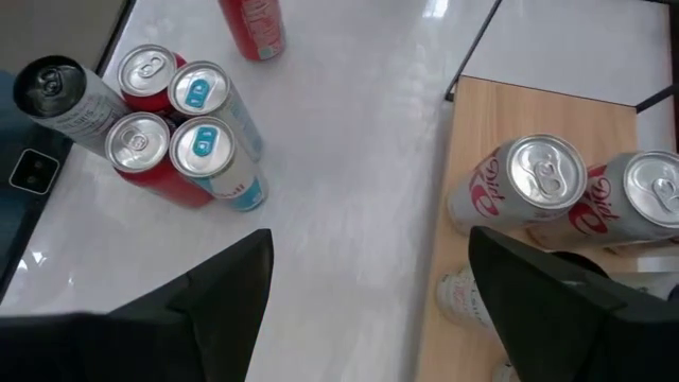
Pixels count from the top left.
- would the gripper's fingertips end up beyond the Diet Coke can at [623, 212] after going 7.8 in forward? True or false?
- True.
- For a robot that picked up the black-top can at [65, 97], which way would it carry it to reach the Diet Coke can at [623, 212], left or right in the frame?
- Right.
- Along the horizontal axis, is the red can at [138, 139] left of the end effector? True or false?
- True.
